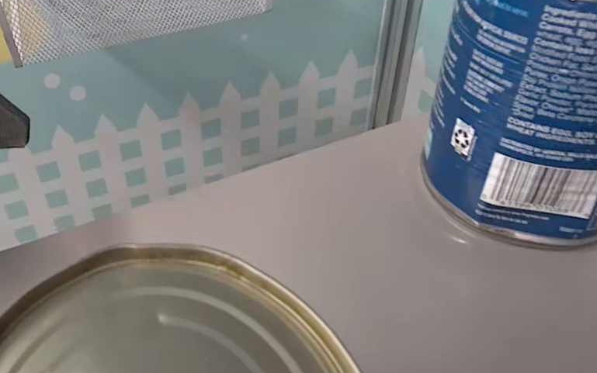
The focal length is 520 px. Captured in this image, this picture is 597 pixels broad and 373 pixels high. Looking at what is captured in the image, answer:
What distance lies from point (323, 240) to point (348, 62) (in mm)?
564

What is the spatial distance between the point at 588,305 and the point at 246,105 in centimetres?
56.1

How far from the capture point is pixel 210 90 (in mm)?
712

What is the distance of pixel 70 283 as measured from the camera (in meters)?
0.093

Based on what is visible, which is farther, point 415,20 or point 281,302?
point 415,20

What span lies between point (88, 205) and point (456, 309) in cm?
61.9

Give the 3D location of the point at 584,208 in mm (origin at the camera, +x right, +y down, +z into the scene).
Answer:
(107, 7, 250)

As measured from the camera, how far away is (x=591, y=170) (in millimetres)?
236

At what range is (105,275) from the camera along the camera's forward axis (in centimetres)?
9.4

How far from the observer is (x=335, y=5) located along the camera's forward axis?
2.360 ft

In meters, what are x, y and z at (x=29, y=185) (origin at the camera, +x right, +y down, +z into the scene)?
(-0.377, 0.001, 0.670)

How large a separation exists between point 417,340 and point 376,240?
49 mm

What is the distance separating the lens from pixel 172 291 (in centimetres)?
9.5

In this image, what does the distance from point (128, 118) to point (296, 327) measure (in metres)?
0.636

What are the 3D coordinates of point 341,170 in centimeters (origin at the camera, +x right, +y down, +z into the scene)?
(1.9, -0.9, 29.7)

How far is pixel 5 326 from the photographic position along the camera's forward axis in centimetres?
8.7

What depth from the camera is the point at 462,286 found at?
0.251 m

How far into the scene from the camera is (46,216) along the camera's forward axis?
715 millimetres

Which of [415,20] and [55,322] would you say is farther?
[415,20]

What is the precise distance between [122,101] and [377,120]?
0.401 meters
